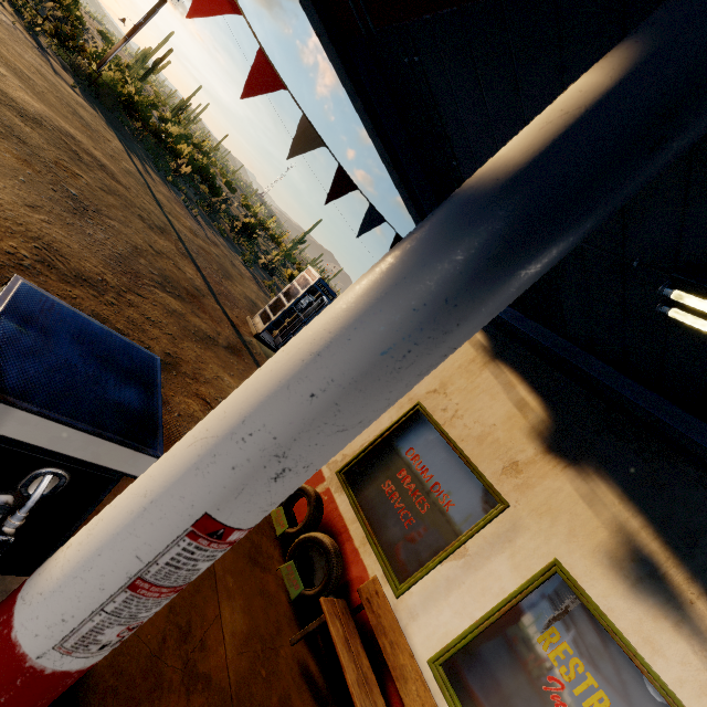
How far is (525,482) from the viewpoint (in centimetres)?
376

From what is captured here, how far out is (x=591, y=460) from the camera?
3555 millimetres

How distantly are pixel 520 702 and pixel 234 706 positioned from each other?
2335 mm

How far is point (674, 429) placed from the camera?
10.3 ft

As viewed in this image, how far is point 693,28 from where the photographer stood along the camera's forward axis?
667 mm

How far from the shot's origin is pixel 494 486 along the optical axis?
389 centimetres

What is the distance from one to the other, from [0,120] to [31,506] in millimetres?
9382

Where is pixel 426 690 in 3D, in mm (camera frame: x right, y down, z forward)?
(657, 3017, 3160)

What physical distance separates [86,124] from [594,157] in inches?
659

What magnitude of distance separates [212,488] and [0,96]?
11492 mm

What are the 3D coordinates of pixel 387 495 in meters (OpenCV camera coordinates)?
(0.43, 1.83, 4.55)

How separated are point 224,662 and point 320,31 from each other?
5256 mm

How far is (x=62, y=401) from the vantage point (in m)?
1.12

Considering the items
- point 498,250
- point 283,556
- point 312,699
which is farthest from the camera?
point 283,556

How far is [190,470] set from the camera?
75cm

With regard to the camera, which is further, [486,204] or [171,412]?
[171,412]

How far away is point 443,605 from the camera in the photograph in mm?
3562

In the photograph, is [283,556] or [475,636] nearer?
[475,636]

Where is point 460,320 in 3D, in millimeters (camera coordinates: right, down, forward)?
(218, -67, 724)

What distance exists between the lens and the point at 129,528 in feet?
2.49

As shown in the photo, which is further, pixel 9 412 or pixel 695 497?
pixel 695 497

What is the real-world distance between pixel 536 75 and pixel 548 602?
4087mm

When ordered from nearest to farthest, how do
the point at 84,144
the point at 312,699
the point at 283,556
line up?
the point at 312,699
the point at 283,556
the point at 84,144
